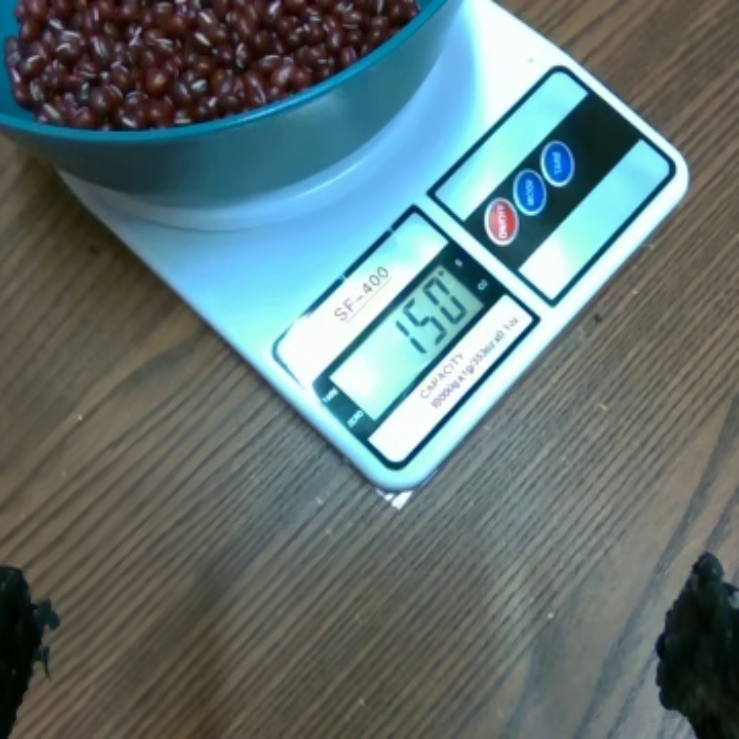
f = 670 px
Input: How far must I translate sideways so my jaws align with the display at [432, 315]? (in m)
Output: 0.022 to the right
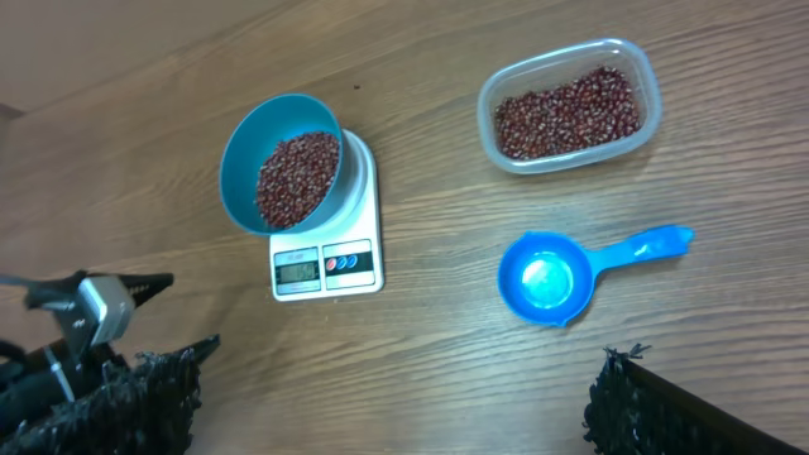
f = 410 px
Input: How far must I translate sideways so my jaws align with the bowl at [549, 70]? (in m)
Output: 0.149 to the right
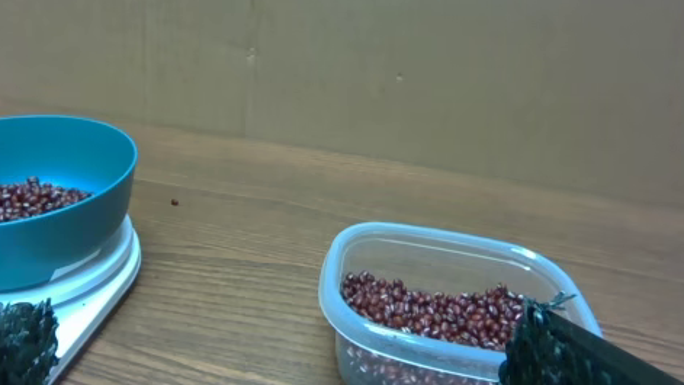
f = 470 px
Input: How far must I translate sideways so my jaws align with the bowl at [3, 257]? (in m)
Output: 0.165 to the left
